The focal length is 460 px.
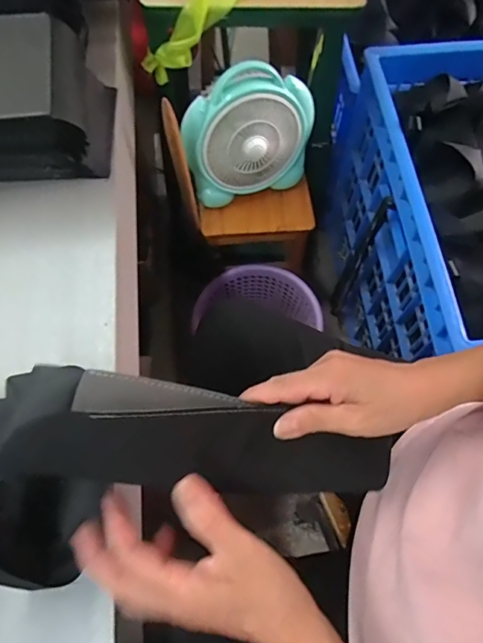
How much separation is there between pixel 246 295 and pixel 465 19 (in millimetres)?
892

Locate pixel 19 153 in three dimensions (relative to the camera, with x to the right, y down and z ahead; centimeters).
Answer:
(-24.5, -18.6, 50.4)

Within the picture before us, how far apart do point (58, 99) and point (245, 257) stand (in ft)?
2.54

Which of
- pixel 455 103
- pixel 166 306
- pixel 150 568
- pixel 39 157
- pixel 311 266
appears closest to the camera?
pixel 150 568

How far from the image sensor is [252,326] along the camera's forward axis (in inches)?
42.16

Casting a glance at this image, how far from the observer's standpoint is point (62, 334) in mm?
470

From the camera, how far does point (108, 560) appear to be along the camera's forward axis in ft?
0.99

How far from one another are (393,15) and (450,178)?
0.68 m

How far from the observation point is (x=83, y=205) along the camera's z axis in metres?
0.52

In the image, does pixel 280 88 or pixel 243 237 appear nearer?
pixel 280 88

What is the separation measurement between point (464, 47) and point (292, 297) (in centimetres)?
57.3

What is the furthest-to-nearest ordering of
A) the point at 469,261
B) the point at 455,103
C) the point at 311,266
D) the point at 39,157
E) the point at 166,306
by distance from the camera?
the point at 311,266, the point at 166,306, the point at 455,103, the point at 469,261, the point at 39,157

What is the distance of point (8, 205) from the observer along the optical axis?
0.52 meters

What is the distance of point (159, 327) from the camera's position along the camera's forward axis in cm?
98.5

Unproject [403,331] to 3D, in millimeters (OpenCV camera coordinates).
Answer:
(296, 18, 832)

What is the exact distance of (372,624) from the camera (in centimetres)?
37.4

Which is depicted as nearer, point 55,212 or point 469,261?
point 55,212

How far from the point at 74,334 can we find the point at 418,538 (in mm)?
363

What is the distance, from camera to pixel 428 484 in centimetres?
38.0

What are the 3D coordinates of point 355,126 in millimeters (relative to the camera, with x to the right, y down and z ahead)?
(247, -423, 985)

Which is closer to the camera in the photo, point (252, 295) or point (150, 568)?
point (150, 568)

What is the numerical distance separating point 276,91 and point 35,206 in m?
0.45

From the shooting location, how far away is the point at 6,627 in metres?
0.37
